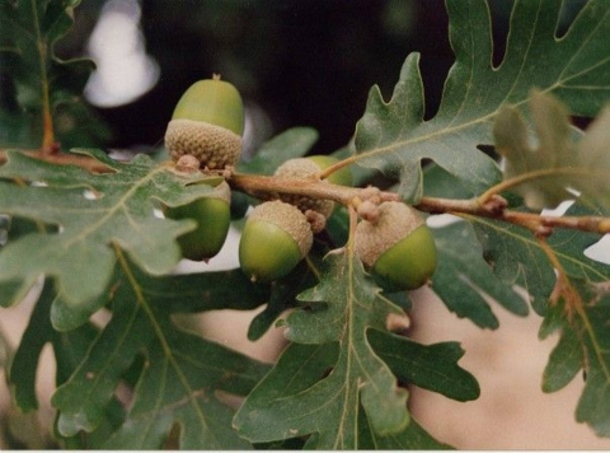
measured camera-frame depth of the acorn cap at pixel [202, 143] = 31 centimeters.
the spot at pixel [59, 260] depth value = 24 centimeters.
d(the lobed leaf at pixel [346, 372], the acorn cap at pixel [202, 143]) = 7 centimeters.
